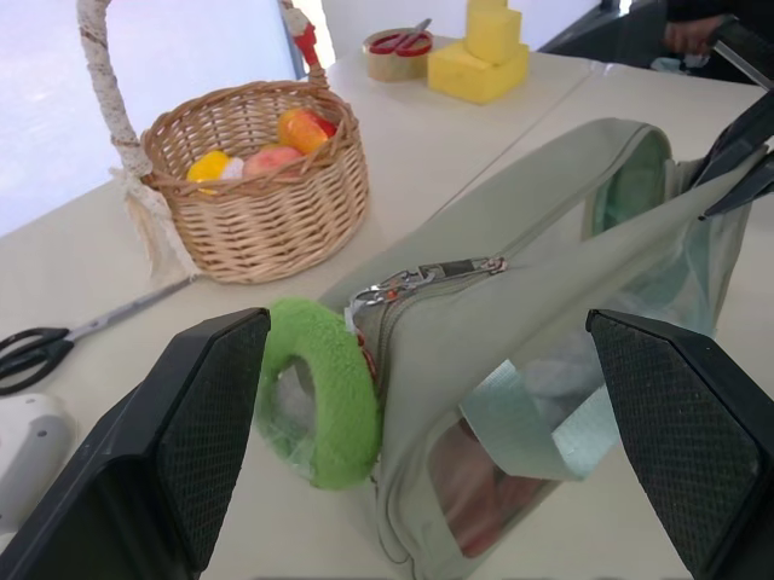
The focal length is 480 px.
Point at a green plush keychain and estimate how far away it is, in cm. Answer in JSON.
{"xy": [323, 390], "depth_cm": 15.1}
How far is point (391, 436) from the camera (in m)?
0.155
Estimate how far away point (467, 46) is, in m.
0.616
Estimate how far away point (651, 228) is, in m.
0.192
